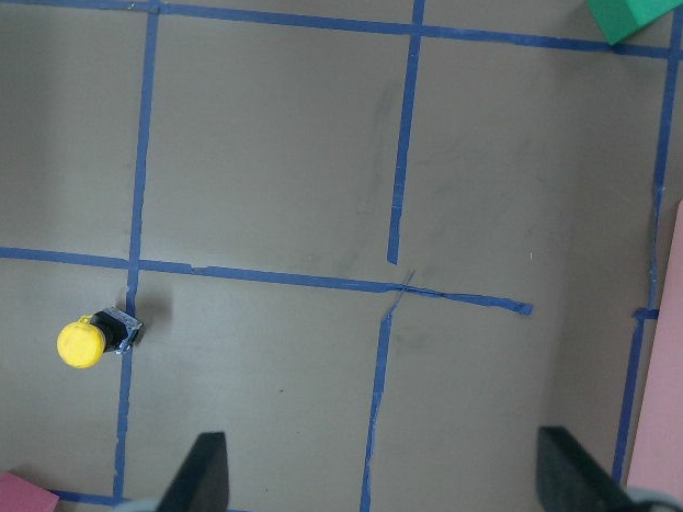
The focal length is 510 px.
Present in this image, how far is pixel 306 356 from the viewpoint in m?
0.48

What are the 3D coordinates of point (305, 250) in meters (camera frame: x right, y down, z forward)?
(-0.034, -0.005, 0.480)

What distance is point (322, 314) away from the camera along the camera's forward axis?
18.98 inches

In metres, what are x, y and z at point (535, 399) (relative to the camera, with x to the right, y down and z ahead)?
(0.184, 0.136, 0.481)

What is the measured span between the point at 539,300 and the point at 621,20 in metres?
0.25

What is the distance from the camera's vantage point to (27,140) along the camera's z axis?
0.48 meters

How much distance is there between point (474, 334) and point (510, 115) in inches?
8.10

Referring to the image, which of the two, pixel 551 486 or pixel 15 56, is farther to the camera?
pixel 15 56

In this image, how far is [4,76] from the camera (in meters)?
0.48

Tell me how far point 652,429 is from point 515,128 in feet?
0.98

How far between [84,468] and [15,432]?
0.253 feet

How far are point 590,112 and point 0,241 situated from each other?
0.57 metres

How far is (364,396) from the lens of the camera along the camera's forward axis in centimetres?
48.5

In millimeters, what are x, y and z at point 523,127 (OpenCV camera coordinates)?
(167, -118, 468)

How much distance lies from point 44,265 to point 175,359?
155 mm

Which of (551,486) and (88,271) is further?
(88,271)

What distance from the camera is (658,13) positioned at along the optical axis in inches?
16.14

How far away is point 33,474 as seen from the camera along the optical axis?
0.50 meters

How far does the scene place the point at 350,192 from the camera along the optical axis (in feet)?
1.56

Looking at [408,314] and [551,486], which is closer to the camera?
[551,486]

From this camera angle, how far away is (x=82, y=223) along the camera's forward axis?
19.03 inches
